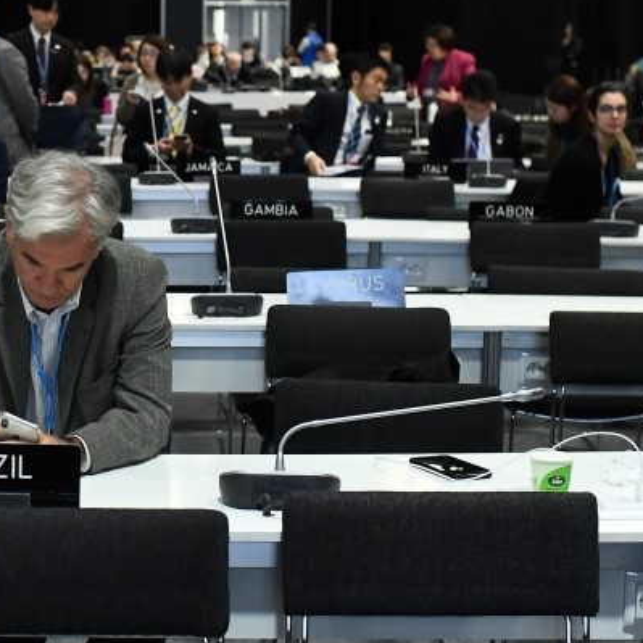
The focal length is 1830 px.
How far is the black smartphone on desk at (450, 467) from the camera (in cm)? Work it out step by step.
Edges: (413, 457), (489, 478)
Physical span ≈ 13.8 cm
Span in pixels = √((489 − 413)² + (478 − 457)²) = 79 px
Depth = focal length × physical span ÷ span in pixels = 1830 × 13.8 ÷ 79 = 319.7 cm
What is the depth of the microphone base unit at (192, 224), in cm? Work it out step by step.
Edges: (170, 225), (219, 225)
Physical span ≈ 17.7 cm
Span in pixels = 219 − 170 = 49 px
Depth = focal length × physical span ÷ span in pixels = 1830 × 17.7 ÷ 49 = 661.0 cm
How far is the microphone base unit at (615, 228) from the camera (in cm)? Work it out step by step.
Edges: (592, 223), (639, 225)
Physical span ≈ 16.9 cm
Span in pixels = √((639 − 592)² + (225 − 223)²) = 47 px
Depth = focal length × physical span ÷ span in pixels = 1830 × 16.9 ÷ 47 = 658.0 cm
